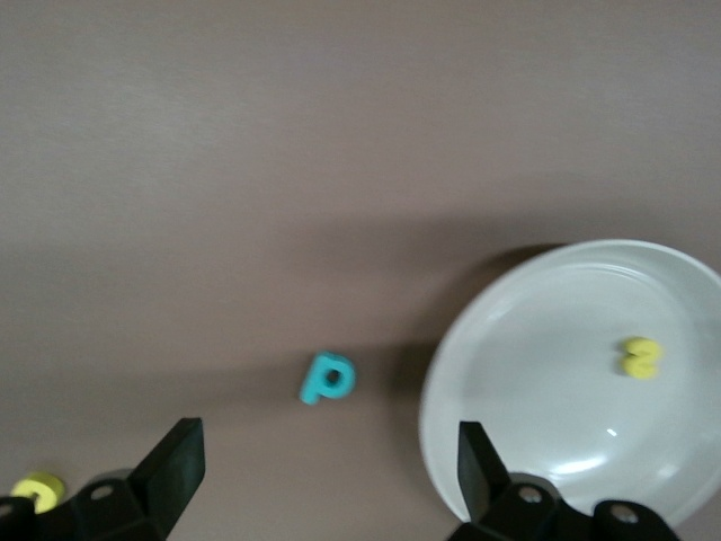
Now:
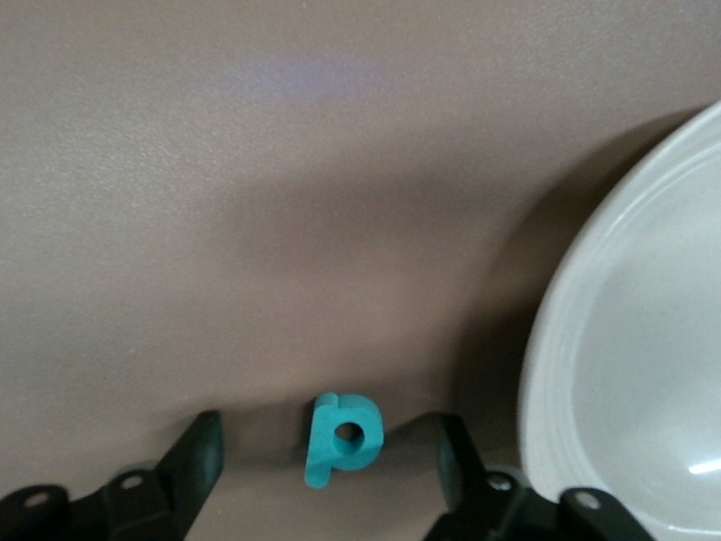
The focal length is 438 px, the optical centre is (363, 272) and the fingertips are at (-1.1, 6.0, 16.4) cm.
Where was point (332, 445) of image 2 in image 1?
[321, 381]
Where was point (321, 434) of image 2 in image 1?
[316, 373]
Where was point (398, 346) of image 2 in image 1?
[372, 332]
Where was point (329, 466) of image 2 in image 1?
[318, 393]
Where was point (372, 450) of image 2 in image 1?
[347, 389]
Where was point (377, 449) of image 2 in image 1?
[350, 389]
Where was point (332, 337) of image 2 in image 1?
[336, 319]
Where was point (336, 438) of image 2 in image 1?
[324, 377]
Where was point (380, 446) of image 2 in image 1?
[352, 388]
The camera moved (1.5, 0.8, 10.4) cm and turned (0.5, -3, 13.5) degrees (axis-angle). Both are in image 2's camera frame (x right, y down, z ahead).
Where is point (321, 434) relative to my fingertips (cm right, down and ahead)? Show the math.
Match in image 1: (316, 373)
Lens distortion: small
With the camera's turn undone = (316, 373) rotated by (-0.5, 3, -13.5) degrees = (364, 382)
Shift in y = 382 − 434 = -52 px
Pixels from centre = 382 − 272 = 110 px
Depth = (focal length × move down − pixels from centre × move ahead) / shift = (438 × 0.8 − 110 × 10.4) / (-52) = (350.4 − 1144) / (-52) = -793.6 / (-52) = 15.3 cm
Right of the camera = (x − centre x) × depth / focal length = (321 − 363) × 15.3 / 438 = -1.5 cm
Down from the camera = (y − centre y) × depth / focal length = (434 − 272) × 15.3 / 438 = 5.7 cm
From the fingertips = (right, down, depth) − fingertips = (-1.5, 5.7, 15.3) − (-1.1, 6.0, 16.4) = (-0.4, -0.3, -1.1) cm
If I closed now, would that point be between the fingertips? yes
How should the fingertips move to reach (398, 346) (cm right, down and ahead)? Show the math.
Match in image 1: (372, 332)
Lens distortion: small, but the point shifts too little to triangulate reliably
Depth by eye ≈ 14.6 cm
Right of the camera = (x − centre x) × depth / focal length = (398 − 363) × 14.6 / 438 = 1.2 cm
Down from the camera = (y − centre y) × depth / focal length = (346 − 272) × 14.6 / 438 = 2.5 cm
From the fingertips = (right, down, depth) − fingertips = (1.2, 2.5, 14.6) − (-1.1, 6.0, 16.4) = (2.3, -3.5, -1.8) cm
If I closed now, would that point be between the fingertips? no
